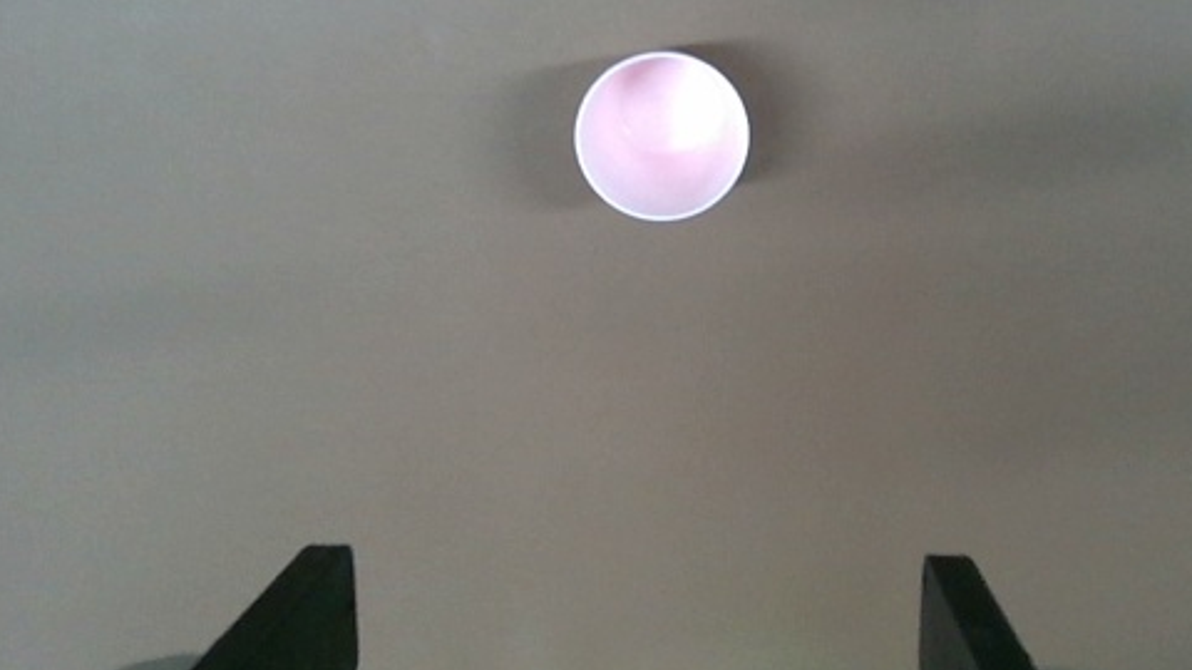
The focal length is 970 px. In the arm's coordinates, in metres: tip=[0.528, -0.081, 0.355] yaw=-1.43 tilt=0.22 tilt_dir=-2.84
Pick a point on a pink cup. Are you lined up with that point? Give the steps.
Pink cup: pixel (661, 122)
Spot straight below the gripper: (654, 161)
Gap right in the picture ≈ 0.005 m
Gap up in the picture ≈ 0.019 m
Picture right, in the arm's axes = (cos(yaw), sin(yaw)) = (cos(-1.43), sin(-1.43)) = (0.140, -0.990)
Picture up, in the arm's axes = (-sin(yaw), cos(yaw)) = (0.990, 0.140)
Move = gap right × picture right + gap up × picture up = 0.005 × (0.140, -0.990) + 0.019 × (0.990, 0.140) = (0.020, -0.002) m
Goal = tip + move = (0.528, -0.081) + (0.020, -0.002) = (0.548, -0.083) m
Length of the move = √(0.020² + (-0.002)²) = 0.02010 m
Lined up (within 0.02 m)? 0.02010 ≥ 0.02, so no
